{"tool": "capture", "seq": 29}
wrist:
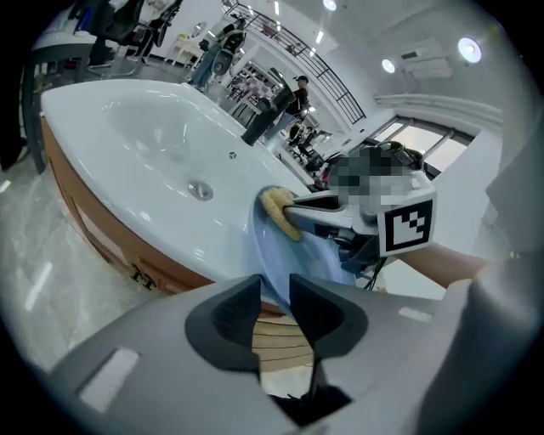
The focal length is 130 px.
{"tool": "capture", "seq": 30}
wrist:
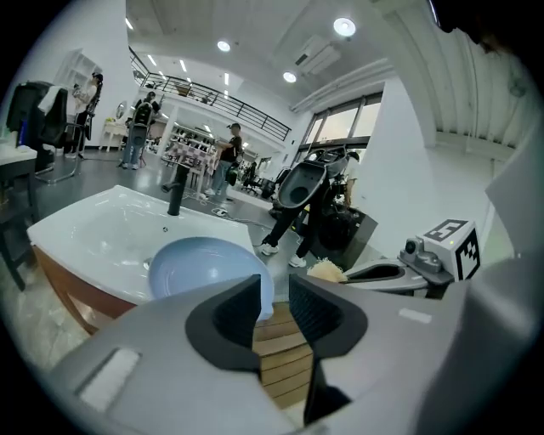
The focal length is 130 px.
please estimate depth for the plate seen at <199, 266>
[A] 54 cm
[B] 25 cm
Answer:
B
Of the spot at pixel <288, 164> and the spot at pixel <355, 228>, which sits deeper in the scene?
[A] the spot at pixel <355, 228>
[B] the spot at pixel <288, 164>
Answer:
B
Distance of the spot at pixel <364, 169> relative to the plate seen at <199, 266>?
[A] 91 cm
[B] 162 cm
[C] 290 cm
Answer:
C
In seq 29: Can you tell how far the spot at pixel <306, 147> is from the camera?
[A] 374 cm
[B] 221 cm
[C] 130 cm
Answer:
A
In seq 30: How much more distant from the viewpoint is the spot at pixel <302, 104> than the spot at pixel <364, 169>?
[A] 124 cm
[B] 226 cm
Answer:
B
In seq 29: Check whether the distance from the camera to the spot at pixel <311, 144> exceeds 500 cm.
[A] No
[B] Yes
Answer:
A
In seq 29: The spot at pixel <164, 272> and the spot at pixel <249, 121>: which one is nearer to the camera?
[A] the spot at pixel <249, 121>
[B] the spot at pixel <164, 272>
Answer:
B
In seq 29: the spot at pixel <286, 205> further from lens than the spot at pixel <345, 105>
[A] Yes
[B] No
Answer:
B
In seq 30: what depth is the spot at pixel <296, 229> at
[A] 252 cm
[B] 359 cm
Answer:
A
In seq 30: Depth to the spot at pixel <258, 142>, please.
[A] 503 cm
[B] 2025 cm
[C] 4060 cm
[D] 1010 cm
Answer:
A
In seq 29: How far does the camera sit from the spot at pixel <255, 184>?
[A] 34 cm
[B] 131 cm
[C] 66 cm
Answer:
A
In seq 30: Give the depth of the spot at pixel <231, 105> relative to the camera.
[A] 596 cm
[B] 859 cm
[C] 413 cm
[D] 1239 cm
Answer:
C
